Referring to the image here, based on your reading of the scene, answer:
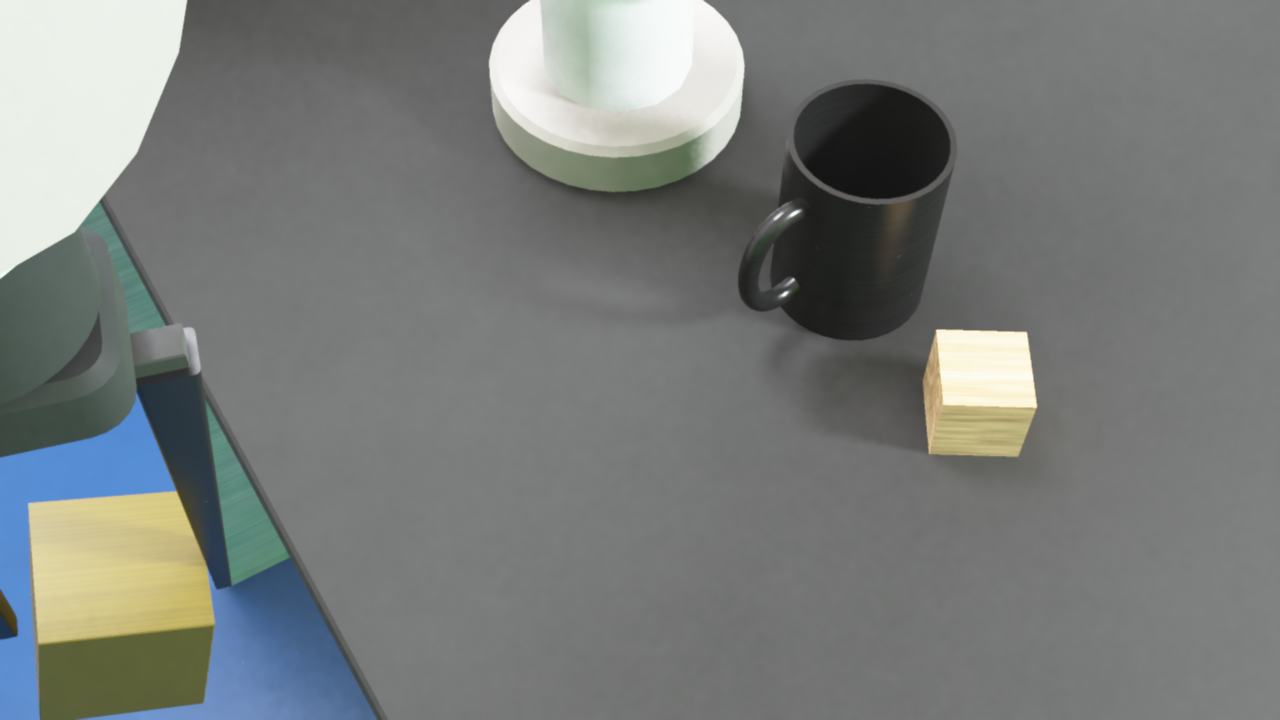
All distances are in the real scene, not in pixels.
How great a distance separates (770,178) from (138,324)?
58.4 cm

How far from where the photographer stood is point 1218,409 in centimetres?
78.9

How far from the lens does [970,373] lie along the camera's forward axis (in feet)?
2.453

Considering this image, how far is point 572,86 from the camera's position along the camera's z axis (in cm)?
84.9

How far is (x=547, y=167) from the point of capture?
0.861m

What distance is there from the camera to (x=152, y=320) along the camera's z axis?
1.238 m

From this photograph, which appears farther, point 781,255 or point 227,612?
point 227,612

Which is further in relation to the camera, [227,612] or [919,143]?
[227,612]

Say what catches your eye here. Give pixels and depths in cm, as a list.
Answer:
- mug (848, 239): 74.8 cm
- block (978, 393): 74.1 cm

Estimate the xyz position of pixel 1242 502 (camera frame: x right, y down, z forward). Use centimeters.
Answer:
(28.4, 6.7, 75.8)

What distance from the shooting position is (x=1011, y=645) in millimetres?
714

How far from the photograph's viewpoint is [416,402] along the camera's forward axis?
786mm

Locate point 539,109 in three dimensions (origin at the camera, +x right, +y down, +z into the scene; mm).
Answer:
(-53, -133, 853)

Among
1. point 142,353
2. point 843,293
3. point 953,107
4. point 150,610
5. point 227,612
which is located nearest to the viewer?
point 142,353

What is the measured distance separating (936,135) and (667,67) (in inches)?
6.08

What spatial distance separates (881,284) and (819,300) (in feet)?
0.109

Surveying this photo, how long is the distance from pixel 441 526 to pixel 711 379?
0.153 m

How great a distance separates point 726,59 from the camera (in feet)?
2.875
